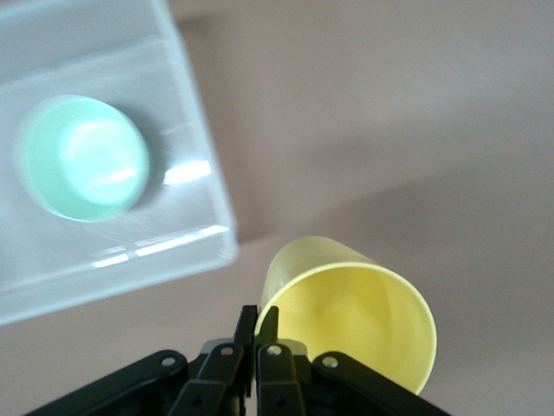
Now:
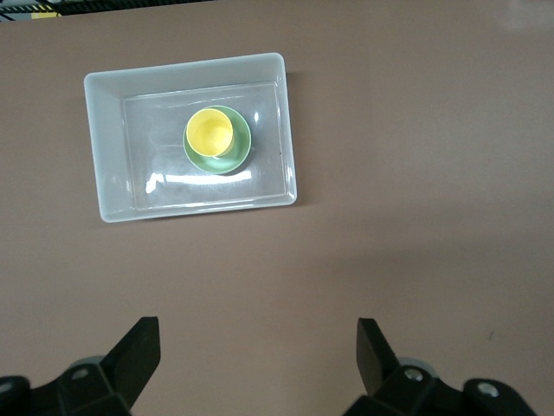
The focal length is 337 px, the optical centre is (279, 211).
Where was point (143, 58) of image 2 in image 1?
out of view
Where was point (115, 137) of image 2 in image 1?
out of view
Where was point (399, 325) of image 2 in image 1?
[441, 392]
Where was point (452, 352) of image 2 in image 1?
out of view
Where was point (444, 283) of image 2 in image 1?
[504, 321]
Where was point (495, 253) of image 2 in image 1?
out of view
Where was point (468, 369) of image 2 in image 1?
out of view
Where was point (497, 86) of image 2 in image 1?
out of view
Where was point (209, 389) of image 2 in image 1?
out of view
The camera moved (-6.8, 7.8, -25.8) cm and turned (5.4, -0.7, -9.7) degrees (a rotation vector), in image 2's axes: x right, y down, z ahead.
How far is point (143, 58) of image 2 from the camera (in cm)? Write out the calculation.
In image 1: out of view, so can't triangulate
Depth by eye ≈ 62.7 cm
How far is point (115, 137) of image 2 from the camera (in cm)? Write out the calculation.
In image 1: out of view, so can't triangulate
Depth by eye ≈ 60.7 cm
